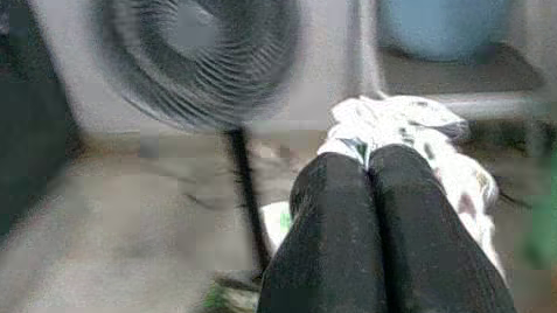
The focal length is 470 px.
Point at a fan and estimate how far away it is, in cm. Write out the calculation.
Position in the image: (199, 4)
Edges: (108, 72), (276, 95)
Apparent span = √((276 − 108)² + (95 − 72)²) = 170 px
True span ≈ 20.3 cm
Depth = focal length × true span ÷ apparent span = 470 × 20.3 ÷ 170 = 56.1 cm
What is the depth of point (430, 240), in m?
0.065
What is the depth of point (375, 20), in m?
1.170
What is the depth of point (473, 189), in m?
0.112
